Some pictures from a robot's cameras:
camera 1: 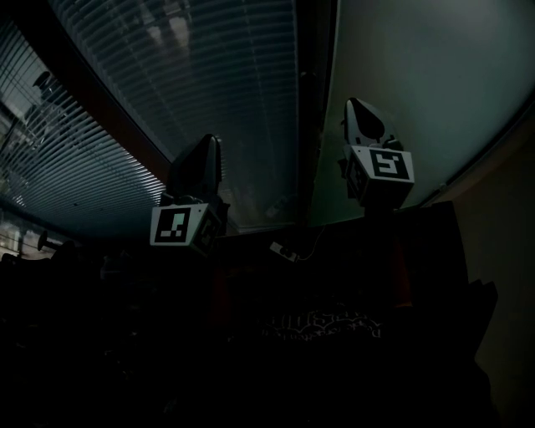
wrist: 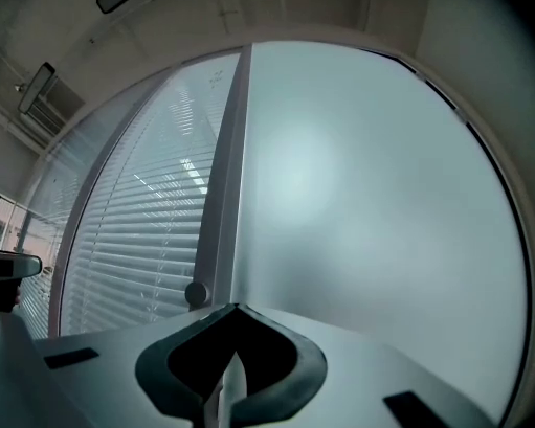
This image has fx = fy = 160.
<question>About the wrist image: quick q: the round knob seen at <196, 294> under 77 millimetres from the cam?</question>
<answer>No</answer>
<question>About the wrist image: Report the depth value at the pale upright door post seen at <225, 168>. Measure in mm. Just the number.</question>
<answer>251</answer>
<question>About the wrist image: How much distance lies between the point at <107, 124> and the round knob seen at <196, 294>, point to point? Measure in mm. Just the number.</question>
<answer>862</answer>
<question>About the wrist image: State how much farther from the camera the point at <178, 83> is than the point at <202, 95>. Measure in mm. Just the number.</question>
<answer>97</answer>
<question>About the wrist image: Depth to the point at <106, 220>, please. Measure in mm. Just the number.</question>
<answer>249</answer>
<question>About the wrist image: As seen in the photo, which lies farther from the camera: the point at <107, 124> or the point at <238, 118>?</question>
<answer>point at <107, 124></answer>
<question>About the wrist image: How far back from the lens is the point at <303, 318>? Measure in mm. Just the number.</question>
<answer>170</answer>
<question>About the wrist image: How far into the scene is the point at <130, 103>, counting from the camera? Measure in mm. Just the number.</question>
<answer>499</answer>
